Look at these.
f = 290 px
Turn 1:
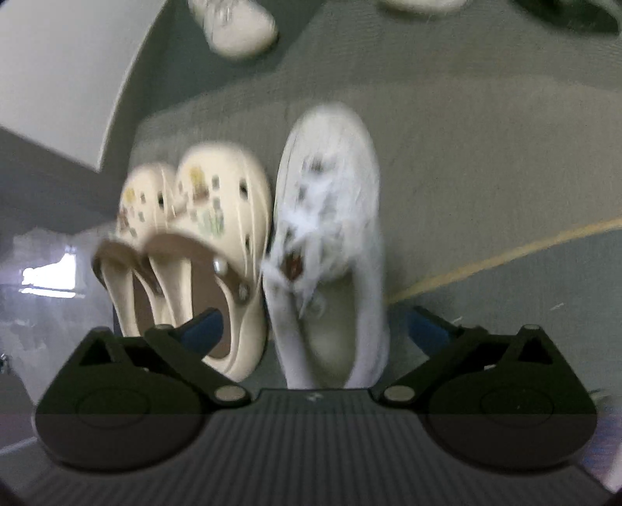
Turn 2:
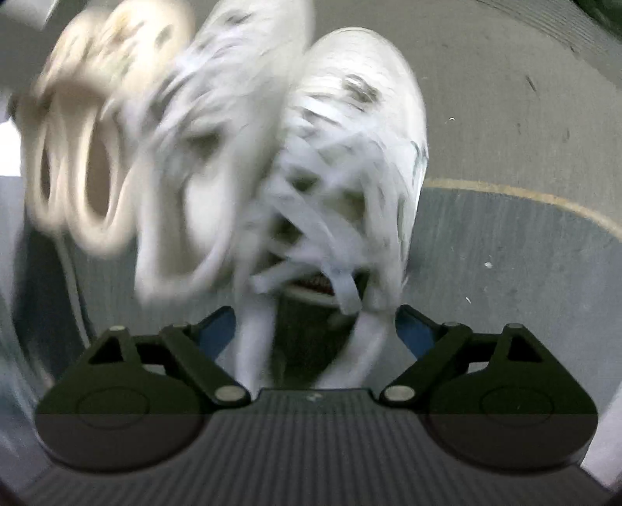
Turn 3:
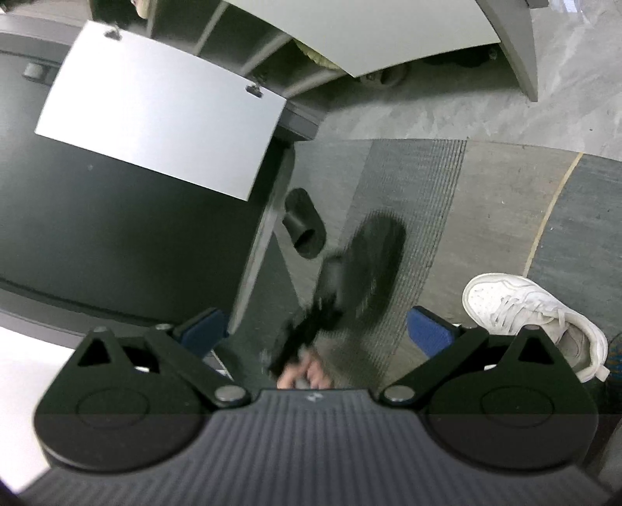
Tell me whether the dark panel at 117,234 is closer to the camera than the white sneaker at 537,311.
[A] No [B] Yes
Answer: A
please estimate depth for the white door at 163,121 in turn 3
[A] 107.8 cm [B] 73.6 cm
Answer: B
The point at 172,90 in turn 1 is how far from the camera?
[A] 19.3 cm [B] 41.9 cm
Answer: B
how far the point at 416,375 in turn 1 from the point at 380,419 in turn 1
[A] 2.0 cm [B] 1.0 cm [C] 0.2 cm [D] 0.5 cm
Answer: A
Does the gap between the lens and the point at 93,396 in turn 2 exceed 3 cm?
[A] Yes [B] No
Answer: A
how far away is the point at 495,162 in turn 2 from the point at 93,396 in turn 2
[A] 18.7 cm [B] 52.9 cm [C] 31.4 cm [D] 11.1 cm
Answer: C
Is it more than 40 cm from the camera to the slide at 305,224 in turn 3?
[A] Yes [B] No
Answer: A
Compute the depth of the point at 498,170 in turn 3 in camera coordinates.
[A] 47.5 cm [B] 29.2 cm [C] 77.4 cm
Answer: A
